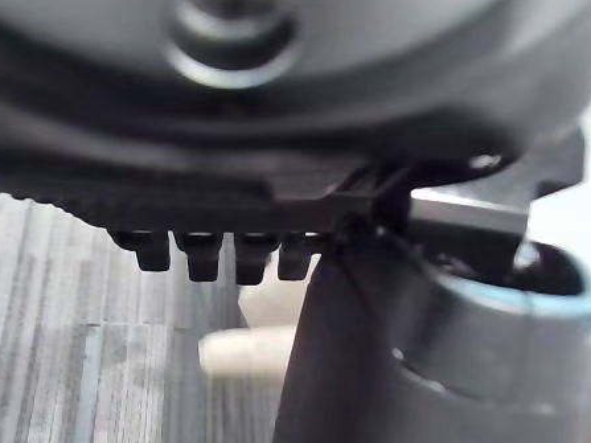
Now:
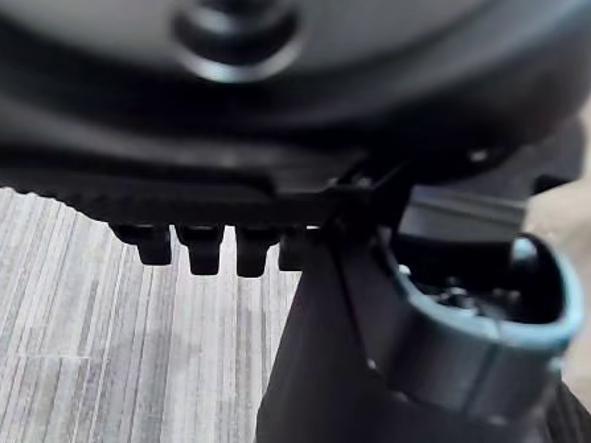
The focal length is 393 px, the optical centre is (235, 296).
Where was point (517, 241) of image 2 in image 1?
on the gripper
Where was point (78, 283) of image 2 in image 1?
out of view
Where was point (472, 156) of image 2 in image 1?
on the gripper
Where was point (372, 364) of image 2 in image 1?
on the gripper
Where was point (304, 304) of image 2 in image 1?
on the gripper
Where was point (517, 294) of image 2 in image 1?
moved
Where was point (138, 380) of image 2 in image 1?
out of view
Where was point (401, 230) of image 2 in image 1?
moved
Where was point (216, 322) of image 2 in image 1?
out of view
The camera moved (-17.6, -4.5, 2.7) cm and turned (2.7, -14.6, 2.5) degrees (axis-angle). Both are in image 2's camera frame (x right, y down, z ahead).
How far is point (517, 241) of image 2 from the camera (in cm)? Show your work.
In image 1: it moves with the camera, so can't triangulate
Depth ≈ 5.3 cm
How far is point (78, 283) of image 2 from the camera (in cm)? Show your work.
In image 1: out of view, so can't triangulate
Depth ≈ 66.8 cm
